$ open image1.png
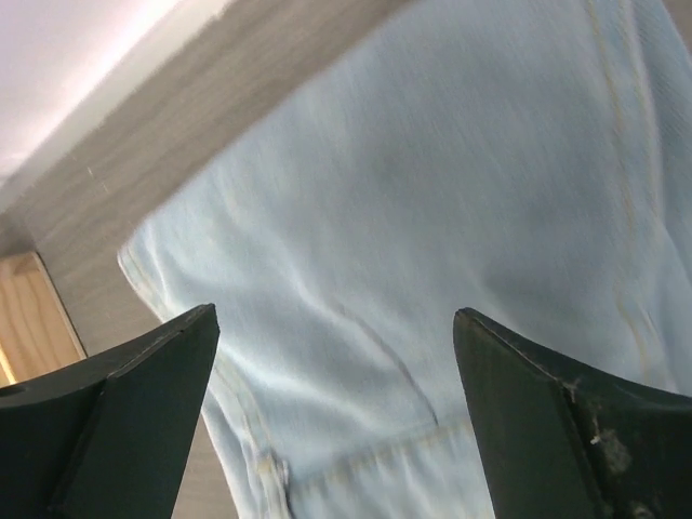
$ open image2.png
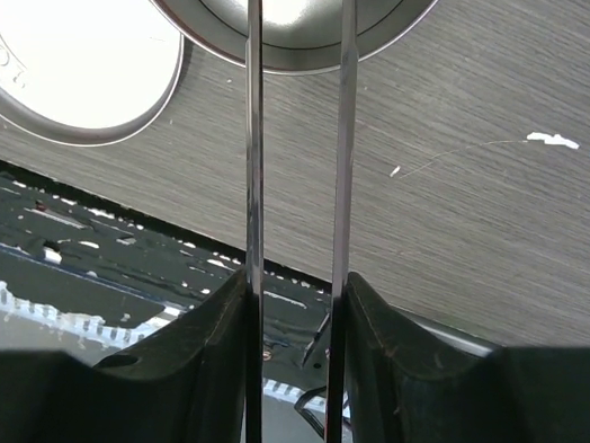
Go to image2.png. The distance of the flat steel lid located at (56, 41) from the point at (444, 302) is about 29.7 centimetres.
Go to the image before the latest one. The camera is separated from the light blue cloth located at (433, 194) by 14.9 centimetres.
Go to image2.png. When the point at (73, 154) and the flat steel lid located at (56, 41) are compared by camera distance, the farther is the point at (73, 154).
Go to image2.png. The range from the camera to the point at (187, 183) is 28.6 centimetres.
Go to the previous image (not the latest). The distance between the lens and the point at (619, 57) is 11.9 centimetres.
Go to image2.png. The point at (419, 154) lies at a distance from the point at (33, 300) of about 30.9 centimetres.
